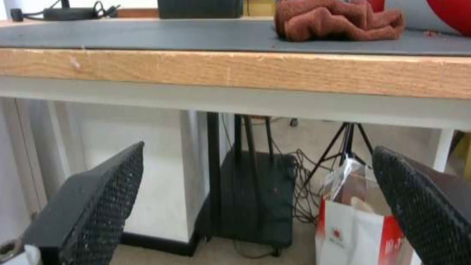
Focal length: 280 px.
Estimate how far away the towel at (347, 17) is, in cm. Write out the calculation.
Real size ≈ 13.4 cm
Edge pixels: (275, 17), (403, 17)
Size in the image = 403 − 275 = 128 px
Depth = focal length × real size ÷ size in the image = 280 × 13.4 ÷ 128 = 29.3 cm
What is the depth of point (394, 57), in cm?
21.9
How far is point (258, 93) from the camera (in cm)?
25.0
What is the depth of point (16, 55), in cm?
28.7
